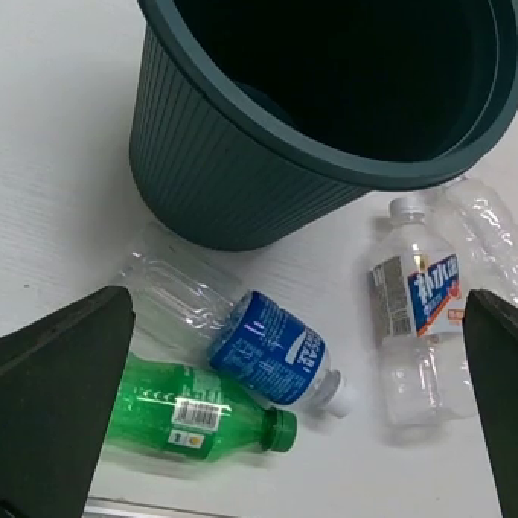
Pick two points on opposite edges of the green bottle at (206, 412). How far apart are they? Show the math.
Actual size ≈ 5.6 cm
Edge pixels: (196, 458), (215, 373)
Size in the image = √((215 - 196)² + (458 - 373)²) = 87 px
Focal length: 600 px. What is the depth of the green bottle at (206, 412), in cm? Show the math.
Depth = focal length × actual size / size in the image = 600 × 5.6 / 87 = 38.6 cm
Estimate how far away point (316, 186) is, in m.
0.317
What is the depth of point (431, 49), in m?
0.409
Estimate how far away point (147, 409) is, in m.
0.385
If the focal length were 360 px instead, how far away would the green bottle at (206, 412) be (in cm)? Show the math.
Depth = focal length × actual size / size in the image = 360 × 5.6 / 87 = 23.2 cm
